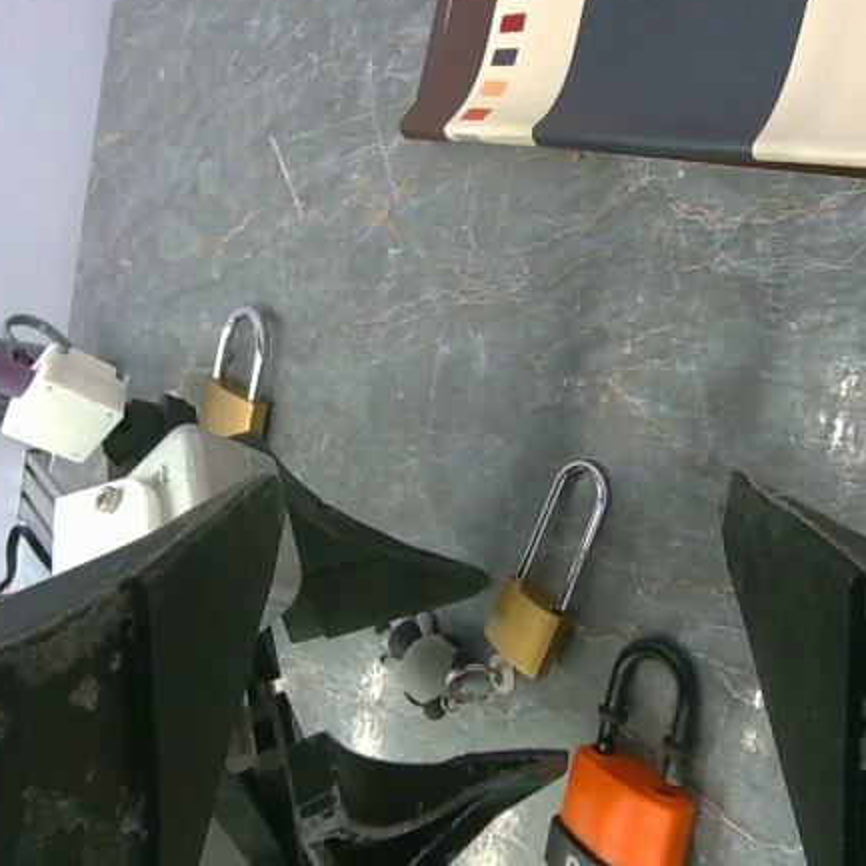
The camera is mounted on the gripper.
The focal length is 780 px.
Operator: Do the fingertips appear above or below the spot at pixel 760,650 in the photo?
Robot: above
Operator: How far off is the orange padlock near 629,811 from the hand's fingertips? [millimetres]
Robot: 147
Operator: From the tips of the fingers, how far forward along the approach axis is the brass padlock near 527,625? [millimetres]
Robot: 38
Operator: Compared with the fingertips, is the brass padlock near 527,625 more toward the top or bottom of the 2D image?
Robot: bottom
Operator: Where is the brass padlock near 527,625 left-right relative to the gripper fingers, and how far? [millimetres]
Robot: 7 right
